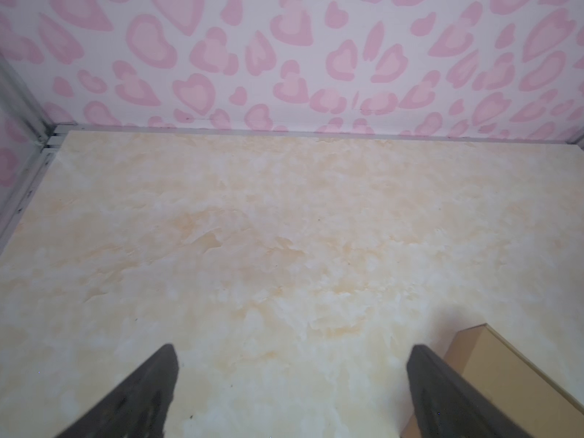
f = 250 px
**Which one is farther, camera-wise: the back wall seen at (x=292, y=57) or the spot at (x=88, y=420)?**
back wall seen at (x=292, y=57)

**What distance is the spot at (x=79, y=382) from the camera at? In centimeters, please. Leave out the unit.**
27

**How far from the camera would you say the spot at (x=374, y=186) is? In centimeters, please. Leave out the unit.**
45

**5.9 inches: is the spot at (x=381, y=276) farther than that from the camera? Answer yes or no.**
Yes

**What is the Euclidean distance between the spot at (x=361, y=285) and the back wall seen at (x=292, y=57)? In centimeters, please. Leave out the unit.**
37

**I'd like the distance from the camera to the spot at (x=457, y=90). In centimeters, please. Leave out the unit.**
49

